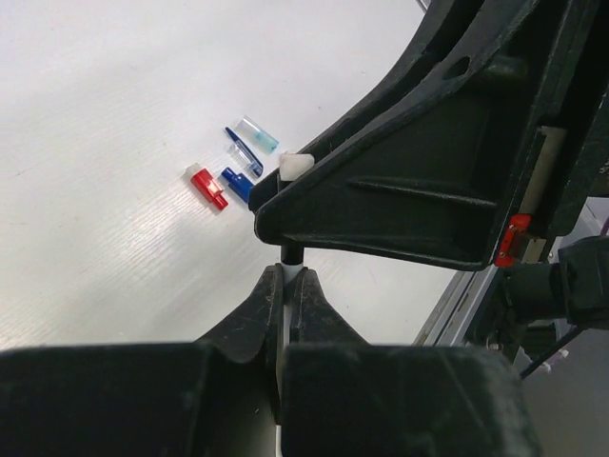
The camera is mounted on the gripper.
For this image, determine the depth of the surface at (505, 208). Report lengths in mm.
124 millimetres
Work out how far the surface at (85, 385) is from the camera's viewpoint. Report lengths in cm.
3.2 centimetres
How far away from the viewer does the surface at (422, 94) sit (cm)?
11.8 centimetres
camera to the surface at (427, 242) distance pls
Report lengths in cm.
13.7 centimetres
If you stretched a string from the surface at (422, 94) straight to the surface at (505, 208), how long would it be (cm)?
4.7 centimetres
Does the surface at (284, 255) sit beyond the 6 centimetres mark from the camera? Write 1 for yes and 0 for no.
1
